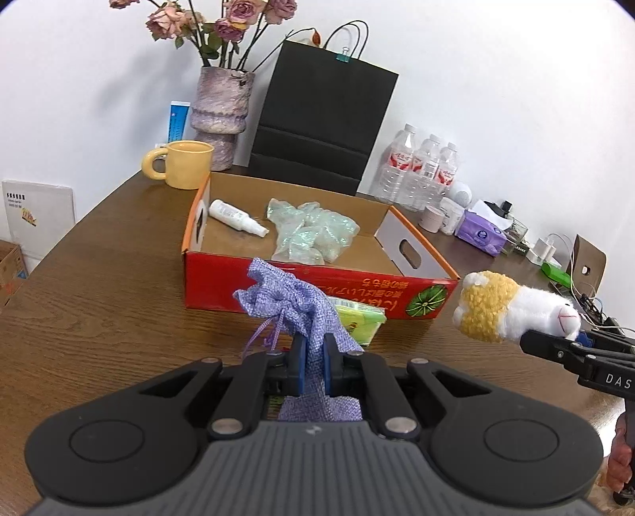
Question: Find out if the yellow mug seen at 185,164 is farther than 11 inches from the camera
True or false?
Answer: true

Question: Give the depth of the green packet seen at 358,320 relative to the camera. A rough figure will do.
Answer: 11 inches

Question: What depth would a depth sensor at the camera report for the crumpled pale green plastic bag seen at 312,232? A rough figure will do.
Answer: 16 inches

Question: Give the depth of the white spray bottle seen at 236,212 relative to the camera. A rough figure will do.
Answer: 17 inches

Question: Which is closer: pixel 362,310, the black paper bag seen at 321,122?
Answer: pixel 362,310

